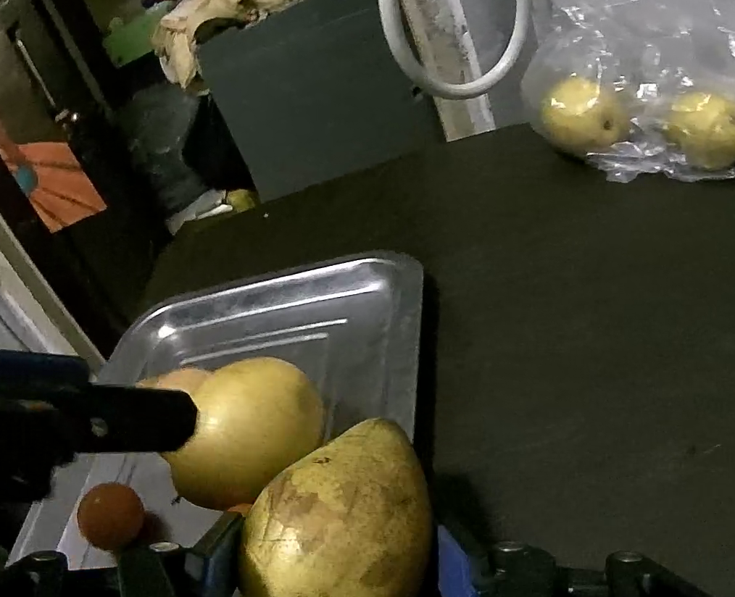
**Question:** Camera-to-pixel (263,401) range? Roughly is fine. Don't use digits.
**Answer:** Two hundred one millimetres.

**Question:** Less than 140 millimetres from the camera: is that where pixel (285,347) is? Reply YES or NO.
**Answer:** NO.

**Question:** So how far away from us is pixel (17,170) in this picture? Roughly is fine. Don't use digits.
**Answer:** One thousand four hundred twenty-six millimetres.

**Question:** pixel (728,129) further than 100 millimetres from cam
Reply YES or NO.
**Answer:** YES.

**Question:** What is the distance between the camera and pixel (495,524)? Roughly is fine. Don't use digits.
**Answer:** One hundred seventy-nine millimetres.

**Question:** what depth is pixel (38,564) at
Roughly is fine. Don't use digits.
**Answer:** Seventy-three millimetres.

